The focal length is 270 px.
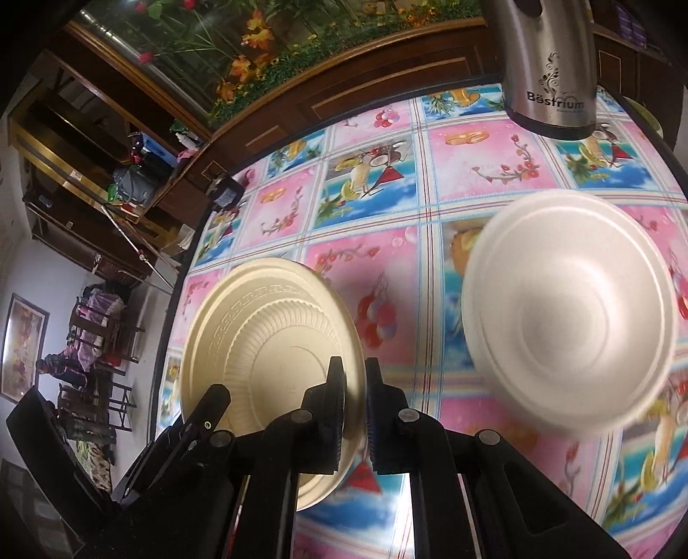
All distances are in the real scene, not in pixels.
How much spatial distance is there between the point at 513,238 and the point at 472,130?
7.49 inches

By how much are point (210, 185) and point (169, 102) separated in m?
1.011

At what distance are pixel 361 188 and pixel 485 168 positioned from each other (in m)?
0.140

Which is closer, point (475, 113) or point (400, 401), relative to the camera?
point (400, 401)

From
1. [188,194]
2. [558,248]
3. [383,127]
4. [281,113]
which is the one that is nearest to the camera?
[558,248]

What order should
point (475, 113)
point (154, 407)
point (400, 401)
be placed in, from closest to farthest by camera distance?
point (400, 401), point (475, 113), point (154, 407)

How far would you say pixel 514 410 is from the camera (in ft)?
0.332

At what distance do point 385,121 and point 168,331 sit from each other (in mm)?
507

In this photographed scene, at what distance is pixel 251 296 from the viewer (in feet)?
0.578

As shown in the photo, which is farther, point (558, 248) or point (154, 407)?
point (154, 407)

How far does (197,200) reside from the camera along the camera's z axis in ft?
4.146

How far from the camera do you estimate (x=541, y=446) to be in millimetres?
118

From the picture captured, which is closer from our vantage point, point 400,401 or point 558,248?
point 400,401

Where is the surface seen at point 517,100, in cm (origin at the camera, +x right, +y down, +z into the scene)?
(17.9, -21.0, 18.3)

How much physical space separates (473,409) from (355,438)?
100 mm

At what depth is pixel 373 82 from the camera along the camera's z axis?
0.770 metres

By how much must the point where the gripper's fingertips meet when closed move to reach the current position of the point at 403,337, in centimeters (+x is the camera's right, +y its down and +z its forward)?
(3.9, -0.5, 6.8)

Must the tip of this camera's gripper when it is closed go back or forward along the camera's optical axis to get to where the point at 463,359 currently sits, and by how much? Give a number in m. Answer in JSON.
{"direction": "forward", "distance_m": 0.041}

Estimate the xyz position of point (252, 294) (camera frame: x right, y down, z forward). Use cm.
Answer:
(-6.8, -0.1, 17.5)

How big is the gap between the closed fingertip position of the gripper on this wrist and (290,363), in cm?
6.0

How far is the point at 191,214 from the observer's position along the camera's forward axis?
4.528ft

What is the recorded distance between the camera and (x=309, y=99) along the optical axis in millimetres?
863

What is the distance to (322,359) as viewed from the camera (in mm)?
161

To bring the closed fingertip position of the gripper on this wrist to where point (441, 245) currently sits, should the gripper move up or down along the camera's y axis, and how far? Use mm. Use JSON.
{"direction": "up", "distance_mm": 79}

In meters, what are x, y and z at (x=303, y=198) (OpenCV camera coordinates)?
(-0.064, -0.131, 0.333)

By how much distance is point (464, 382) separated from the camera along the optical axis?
0.163 meters

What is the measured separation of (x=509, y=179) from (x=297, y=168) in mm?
304
